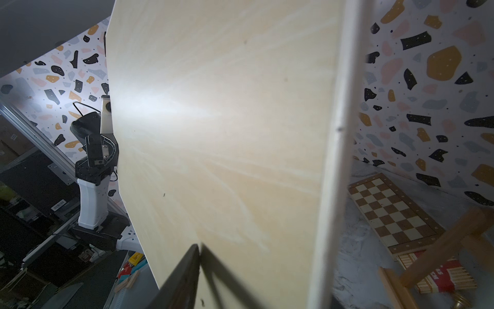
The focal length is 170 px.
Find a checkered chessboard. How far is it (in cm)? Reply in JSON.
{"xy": [407, 231], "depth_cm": 42.0}
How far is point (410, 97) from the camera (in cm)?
44.2
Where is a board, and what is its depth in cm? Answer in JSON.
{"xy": [232, 105], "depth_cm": 6.0}
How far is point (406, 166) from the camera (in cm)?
56.1
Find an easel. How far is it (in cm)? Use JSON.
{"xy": [445, 249], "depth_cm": 25.6}
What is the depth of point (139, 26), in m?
0.136
